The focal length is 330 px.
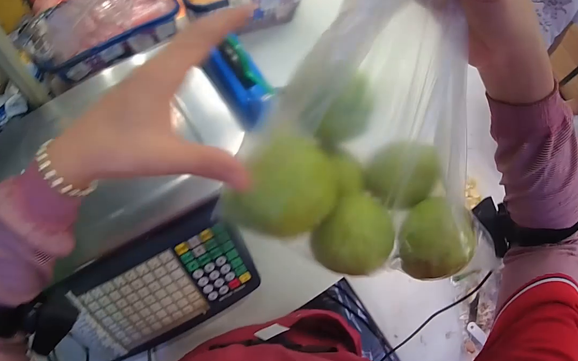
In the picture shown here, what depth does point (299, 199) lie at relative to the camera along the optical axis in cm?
23.1

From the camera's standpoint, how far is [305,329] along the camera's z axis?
445mm

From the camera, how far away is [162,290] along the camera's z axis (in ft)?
1.323

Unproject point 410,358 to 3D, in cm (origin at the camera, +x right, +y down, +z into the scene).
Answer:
(22.8, 32.9, 51.7)

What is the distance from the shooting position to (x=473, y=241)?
25.6 centimetres

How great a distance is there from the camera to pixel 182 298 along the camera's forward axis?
0.424 meters

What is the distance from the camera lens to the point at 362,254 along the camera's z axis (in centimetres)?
24.9

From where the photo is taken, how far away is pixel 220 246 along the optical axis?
0.429 m

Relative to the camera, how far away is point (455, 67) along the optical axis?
0.198 metres

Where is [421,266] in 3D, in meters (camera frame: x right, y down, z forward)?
(0.114, 0.075, 0.261)

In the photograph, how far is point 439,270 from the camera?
25.6cm

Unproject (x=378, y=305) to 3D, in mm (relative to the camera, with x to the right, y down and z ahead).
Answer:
(162, 226, 550)
